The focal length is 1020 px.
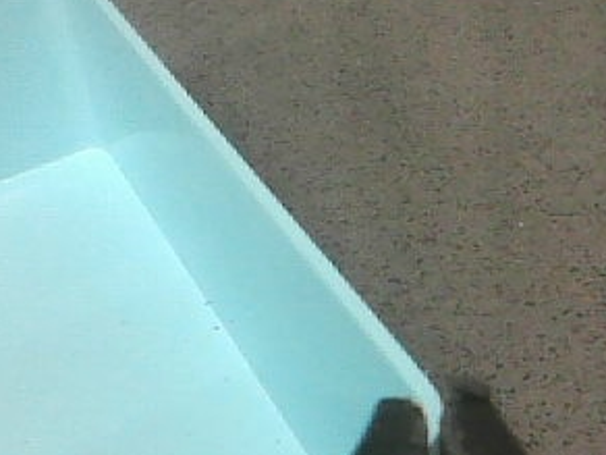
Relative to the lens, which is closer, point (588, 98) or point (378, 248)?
point (378, 248)

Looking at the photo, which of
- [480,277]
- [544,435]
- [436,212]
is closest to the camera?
[544,435]

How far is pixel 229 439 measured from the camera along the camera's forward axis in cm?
34.0

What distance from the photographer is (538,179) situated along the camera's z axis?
425mm

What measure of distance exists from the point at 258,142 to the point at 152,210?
0.07 meters

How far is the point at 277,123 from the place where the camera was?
482 millimetres

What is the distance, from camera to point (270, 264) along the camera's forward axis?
281 millimetres

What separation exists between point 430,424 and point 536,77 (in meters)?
0.39

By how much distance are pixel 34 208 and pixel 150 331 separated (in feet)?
0.31

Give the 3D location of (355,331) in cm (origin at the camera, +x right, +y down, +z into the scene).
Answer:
(1.2, 2.3, 22.8)

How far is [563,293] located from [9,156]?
9.52 inches

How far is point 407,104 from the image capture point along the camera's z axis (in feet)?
1.58

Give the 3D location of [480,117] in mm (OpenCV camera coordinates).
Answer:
(82, -51, 466)

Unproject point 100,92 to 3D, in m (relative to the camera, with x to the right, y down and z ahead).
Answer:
(-0.081, -0.054, 0.427)

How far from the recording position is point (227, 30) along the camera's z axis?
55.6cm

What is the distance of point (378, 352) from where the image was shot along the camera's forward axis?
21.7 cm

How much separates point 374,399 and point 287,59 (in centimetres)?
31.9

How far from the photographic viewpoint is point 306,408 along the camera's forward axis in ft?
1.00

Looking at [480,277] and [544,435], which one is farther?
[480,277]

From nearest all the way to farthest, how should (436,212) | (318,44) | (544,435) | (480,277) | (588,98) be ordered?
(544,435) → (480,277) → (436,212) → (588,98) → (318,44)

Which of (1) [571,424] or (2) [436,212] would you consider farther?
(2) [436,212]

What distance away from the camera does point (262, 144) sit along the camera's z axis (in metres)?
0.47

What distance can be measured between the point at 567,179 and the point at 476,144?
0.05 m
